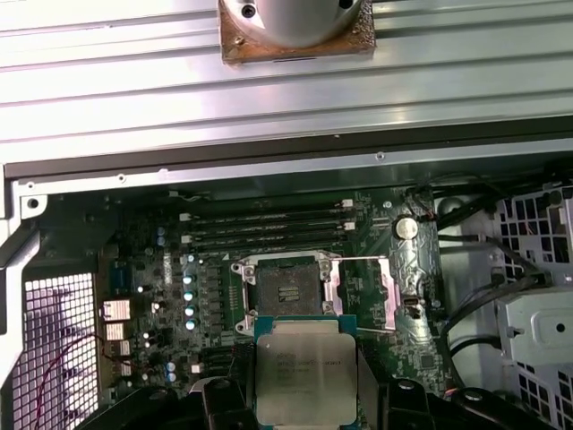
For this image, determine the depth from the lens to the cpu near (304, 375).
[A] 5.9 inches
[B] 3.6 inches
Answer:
A
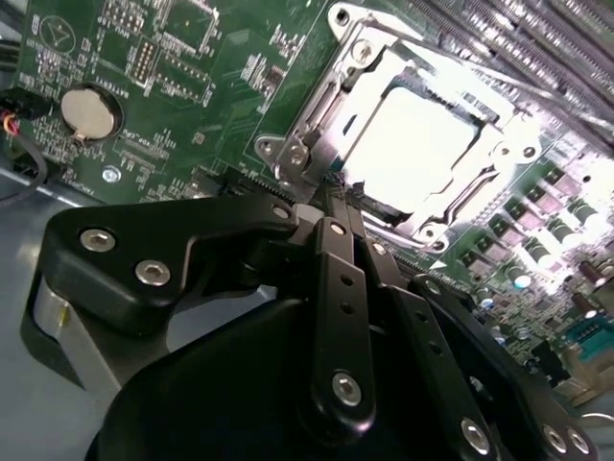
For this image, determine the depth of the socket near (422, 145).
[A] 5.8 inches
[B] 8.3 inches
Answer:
A
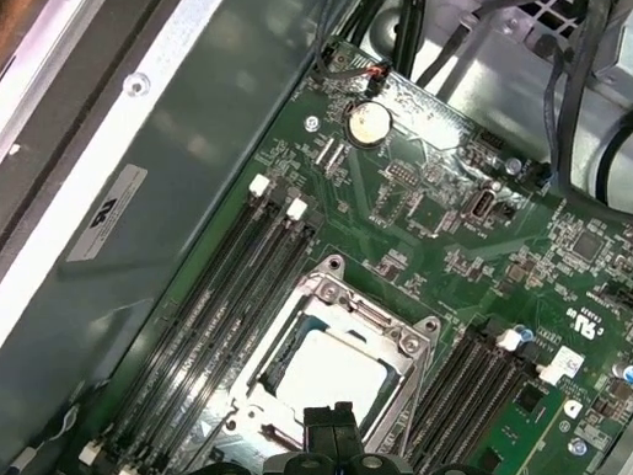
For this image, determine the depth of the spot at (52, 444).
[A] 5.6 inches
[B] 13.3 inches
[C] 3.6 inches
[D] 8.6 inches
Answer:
D
